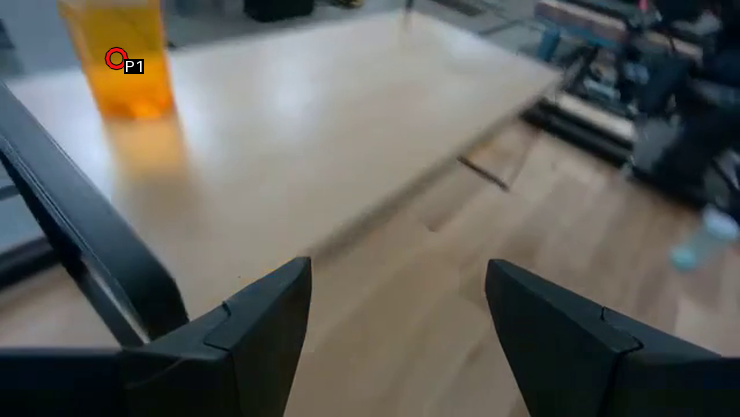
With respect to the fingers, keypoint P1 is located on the left.
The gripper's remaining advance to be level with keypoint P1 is 10.2 centimetres.
